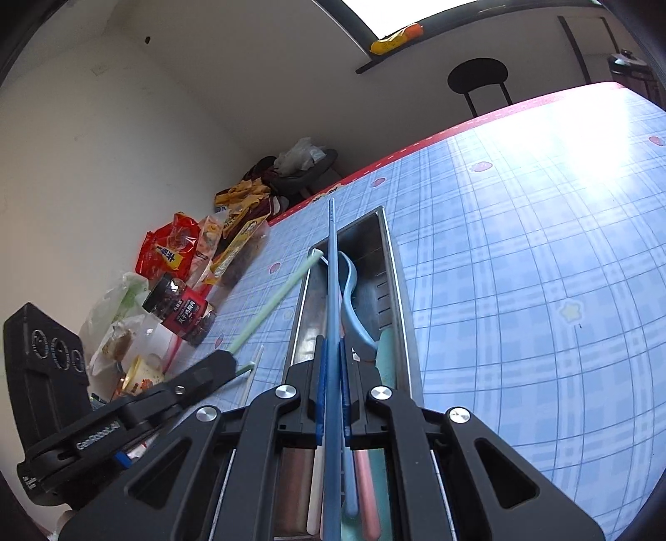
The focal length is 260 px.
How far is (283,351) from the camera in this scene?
0.267m

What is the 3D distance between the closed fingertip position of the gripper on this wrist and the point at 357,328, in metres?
0.046

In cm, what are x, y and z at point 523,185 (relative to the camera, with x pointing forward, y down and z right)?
(18.5, -8.9, 18.5)

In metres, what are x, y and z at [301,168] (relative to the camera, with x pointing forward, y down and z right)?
(1.024, -0.465, -0.128)

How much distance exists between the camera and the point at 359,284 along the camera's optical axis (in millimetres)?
256

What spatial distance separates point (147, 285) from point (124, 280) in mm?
116

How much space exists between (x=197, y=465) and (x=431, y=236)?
0.803 ft

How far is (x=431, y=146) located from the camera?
0.359m

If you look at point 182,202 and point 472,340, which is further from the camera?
point 182,202

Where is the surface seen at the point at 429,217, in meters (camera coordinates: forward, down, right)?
(0.252, -0.062, 0.103)

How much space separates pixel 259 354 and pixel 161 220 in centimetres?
88.7

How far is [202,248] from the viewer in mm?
861

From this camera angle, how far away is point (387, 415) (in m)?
0.071

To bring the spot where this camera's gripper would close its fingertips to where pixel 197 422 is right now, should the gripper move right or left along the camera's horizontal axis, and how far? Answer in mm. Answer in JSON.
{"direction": "left", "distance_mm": 42}

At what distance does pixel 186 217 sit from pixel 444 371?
913 millimetres

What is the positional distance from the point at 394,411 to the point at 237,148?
1.483 meters

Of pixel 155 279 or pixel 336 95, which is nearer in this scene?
pixel 155 279

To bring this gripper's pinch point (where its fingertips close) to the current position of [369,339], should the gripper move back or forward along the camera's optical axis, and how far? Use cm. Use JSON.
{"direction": "forward", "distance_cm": 3.5}

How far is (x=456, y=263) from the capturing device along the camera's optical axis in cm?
19.2

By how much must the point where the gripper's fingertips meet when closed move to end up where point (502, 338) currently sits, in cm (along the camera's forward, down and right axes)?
(0.0, 0.1, 10.4)

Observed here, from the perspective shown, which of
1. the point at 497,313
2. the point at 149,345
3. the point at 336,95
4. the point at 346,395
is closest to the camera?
the point at 346,395

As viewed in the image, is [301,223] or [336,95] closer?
[301,223]

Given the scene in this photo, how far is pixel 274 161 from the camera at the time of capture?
1.115m

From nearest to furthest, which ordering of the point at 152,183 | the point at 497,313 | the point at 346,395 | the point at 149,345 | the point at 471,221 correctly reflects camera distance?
the point at 346,395 → the point at 497,313 → the point at 471,221 → the point at 149,345 → the point at 152,183

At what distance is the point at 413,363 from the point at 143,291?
84.6 cm

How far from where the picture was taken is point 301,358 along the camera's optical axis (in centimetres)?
18.7

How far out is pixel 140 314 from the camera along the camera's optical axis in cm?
63.3
